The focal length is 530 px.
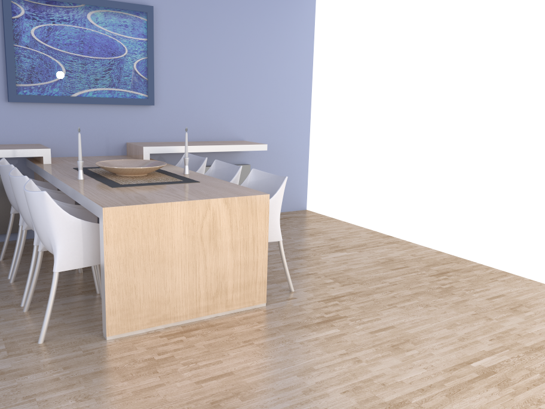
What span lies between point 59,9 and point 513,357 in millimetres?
4262

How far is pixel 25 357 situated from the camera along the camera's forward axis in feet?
8.57

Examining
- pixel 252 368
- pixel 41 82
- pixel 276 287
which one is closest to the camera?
pixel 252 368

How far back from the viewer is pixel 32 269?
3.24m

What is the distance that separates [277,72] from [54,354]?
4.02 metres

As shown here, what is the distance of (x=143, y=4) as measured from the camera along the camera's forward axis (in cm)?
490

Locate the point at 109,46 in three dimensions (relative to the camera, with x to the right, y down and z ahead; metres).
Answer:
(-1.46, -1.41, 4.74)

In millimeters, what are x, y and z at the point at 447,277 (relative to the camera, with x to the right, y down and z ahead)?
(1332, 556, 4019)

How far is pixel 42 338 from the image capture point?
2758 mm

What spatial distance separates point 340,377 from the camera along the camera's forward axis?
251 centimetres

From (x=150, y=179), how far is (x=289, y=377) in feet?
5.73

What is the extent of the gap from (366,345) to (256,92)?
11.6 feet

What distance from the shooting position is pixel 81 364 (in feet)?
8.39

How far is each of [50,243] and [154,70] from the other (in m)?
2.73

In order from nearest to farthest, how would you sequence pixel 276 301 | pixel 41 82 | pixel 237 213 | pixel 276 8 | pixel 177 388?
pixel 177 388 → pixel 237 213 → pixel 276 301 → pixel 41 82 → pixel 276 8

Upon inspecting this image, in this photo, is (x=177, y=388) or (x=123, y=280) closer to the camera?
(x=177, y=388)

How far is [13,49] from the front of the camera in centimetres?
433

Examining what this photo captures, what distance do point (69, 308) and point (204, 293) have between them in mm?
853

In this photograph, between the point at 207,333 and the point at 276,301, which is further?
the point at 276,301

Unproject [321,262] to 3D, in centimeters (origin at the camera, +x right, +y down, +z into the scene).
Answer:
(40, 47, 431)

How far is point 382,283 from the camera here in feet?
12.6

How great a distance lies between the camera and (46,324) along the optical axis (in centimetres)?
276

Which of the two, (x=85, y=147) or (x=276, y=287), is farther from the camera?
(x=85, y=147)
